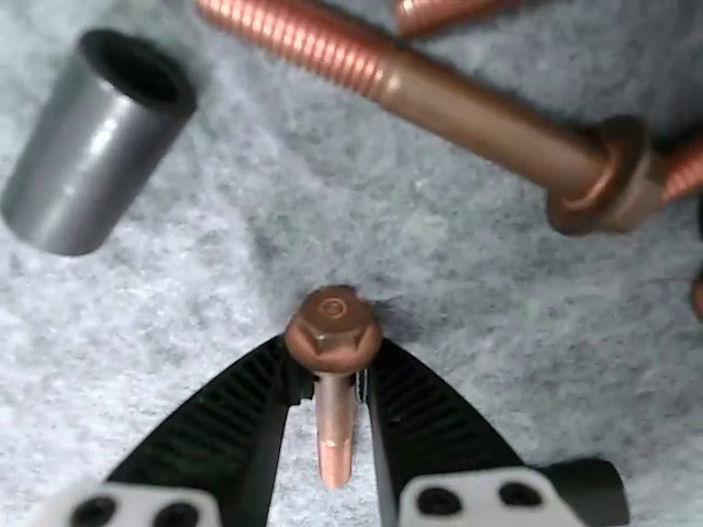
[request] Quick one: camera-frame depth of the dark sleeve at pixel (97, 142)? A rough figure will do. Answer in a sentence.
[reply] The distance between the lens and the dark sleeve at pixel (97, 142) is 9 cm.
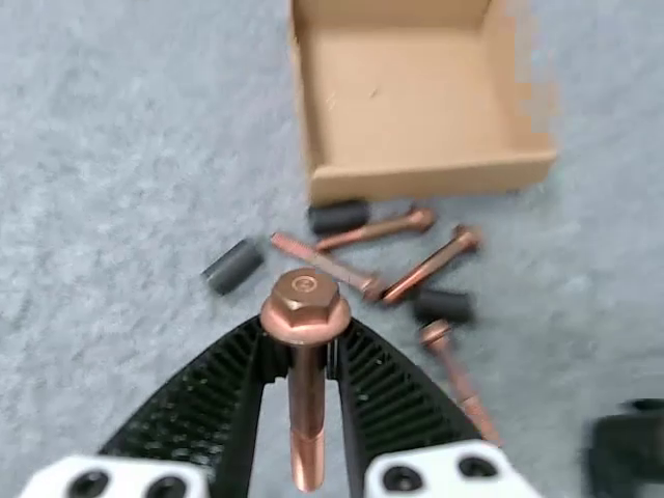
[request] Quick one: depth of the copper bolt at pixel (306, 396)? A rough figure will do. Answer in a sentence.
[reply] The distance between the lens and the copper bolt at pixel (306, 396) is 13 cm.
